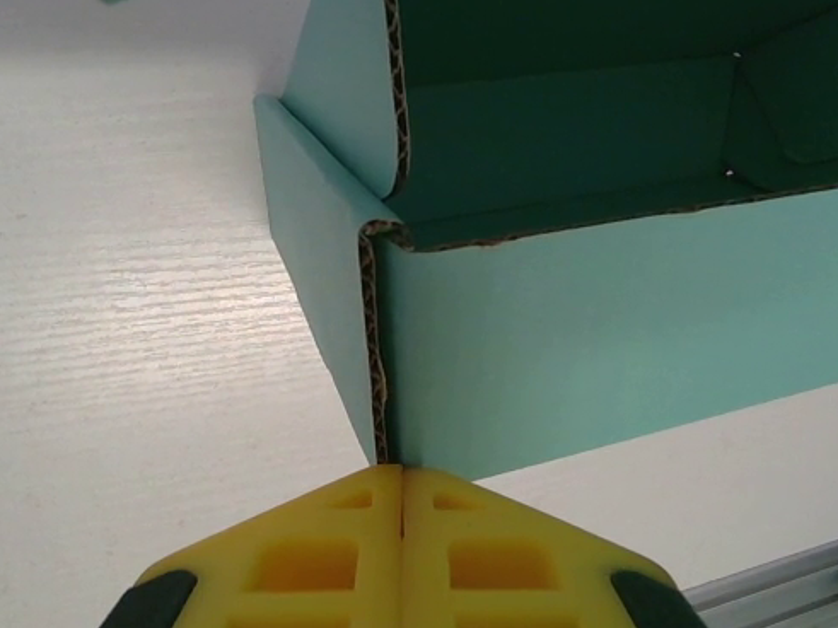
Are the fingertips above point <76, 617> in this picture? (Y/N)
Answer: Y.
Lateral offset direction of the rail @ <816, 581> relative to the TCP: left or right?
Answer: Right, no doubt.
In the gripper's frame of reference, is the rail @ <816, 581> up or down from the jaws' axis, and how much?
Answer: Go 24.1 centimetres down.
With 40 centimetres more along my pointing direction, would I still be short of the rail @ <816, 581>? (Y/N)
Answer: N
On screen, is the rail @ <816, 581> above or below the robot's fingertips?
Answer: In the camera image, the rail @ <816, 581> is below the robot's fingertips.
